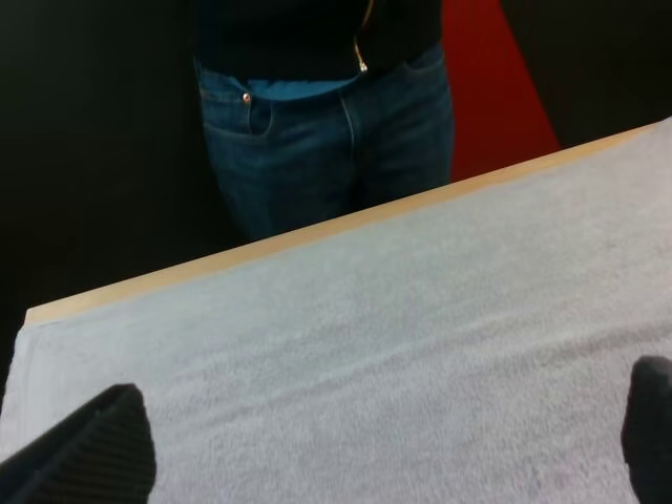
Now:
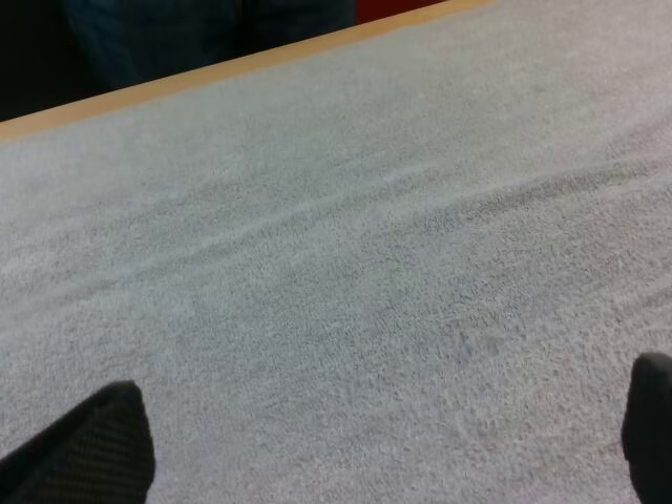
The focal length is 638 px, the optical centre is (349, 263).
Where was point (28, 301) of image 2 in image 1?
[186, 422]
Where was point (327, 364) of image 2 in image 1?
[418, 488]
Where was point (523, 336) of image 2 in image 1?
[586, 473]
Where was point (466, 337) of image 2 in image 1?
[537, 472]
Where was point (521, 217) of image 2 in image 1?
[589, 365]
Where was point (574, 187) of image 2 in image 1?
[638, 339]
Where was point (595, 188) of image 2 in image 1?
[657, 340]
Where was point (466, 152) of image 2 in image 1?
[542, 303]
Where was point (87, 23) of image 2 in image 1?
[233, 188]
